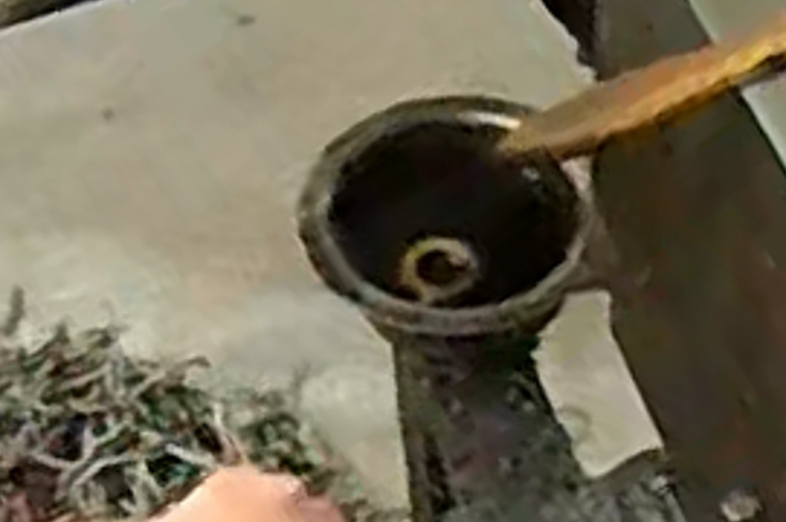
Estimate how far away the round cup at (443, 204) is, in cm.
75.3
